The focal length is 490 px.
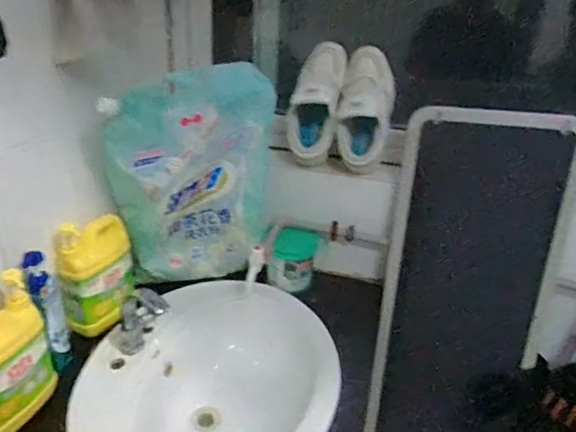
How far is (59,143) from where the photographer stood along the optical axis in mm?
854

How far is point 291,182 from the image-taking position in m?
1.120

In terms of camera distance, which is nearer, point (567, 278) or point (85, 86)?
point (85, 86)

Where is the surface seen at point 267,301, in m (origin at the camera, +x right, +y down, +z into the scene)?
(-0.042, 0.176, 1.016)

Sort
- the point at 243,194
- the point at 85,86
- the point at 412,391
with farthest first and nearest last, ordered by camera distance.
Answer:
the point at 412,391 → the point at 243,194 → the point at 85,86

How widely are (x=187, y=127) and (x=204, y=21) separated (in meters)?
0.320

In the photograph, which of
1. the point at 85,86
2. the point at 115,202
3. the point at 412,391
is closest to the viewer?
the point at 85,86

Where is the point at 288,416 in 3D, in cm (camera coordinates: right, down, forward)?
(0.1, 41.1, 101.2)

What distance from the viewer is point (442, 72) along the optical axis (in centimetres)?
101.0

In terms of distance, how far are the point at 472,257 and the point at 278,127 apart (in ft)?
1.757

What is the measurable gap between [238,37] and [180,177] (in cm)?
38.8

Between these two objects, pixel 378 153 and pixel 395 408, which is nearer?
pixel 378 153

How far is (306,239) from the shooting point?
1148 mm

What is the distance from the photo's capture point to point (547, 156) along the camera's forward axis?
0.964m

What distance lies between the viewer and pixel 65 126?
0.854 m

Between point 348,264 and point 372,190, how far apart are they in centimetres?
18.6

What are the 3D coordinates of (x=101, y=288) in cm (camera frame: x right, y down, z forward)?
(-35.9, 14.0, 93.9)

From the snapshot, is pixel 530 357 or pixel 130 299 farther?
pixel 530 357

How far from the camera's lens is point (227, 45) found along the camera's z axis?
46.53 inches

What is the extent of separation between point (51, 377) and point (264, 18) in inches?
34.18

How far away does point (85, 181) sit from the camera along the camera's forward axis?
925 millimetres

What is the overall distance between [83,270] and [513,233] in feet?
2.853

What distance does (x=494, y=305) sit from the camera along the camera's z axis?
1161 millimetres
